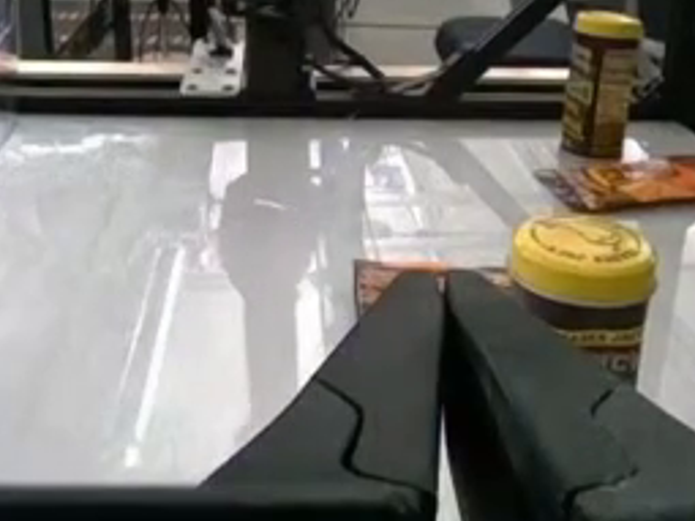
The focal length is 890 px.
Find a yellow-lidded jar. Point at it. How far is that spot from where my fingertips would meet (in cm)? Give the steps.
Where the fingertips would meet: pixel (447, 315), depth ≈ 11.0 cm
Yellow-lidded jar: pixel (581, 257), depth ≈ 28.4 cm
Forward = object depth − fingertip depth = 28.4 − 11.0 = 17.4 cm
Right of the fingertips ≈ 5.9 cm
Down from the fingertips ≈ 1.2 cm
Total distance = √(forward² + right² + down²) = √(17.4² + 5.9² + 1.2²) = 18.4 cm
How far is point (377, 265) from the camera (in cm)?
48.0
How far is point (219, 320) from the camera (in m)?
0.447
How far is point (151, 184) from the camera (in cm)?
60.8
